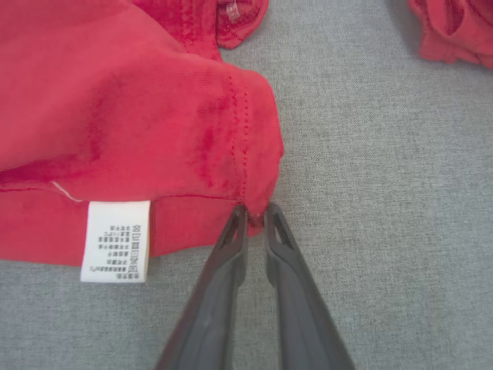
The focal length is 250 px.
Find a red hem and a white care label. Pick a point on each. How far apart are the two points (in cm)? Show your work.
Red hem: pixel (248, 153), depth: about 10.1 cm
White care label: pixel (115, 240), depth: about 10.1 cm
Offset in the image plane: about 6.5 cm
Depth offset = 10.1 - 10.1 = 0.0 cm
Distance = sqrt(offset in the image plane^2 + depth offset^2) = sqrt(6.5^2 + 0.0^2) = 6.5 cm
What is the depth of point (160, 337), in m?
0.108
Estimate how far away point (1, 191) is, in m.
0.108
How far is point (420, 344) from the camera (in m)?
0.110
